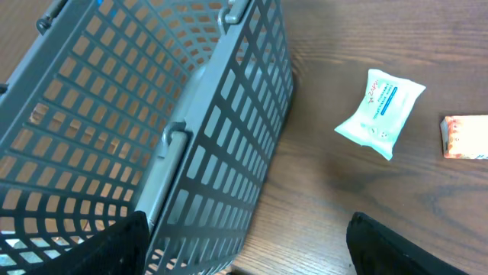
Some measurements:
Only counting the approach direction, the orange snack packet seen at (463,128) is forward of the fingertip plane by 22 centimeters.
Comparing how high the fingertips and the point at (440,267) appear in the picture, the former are higher.
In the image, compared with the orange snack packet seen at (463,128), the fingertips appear lower.
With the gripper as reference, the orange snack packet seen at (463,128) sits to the right.
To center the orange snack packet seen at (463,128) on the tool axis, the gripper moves 28 centimeters to the right and 6 centimeters down.
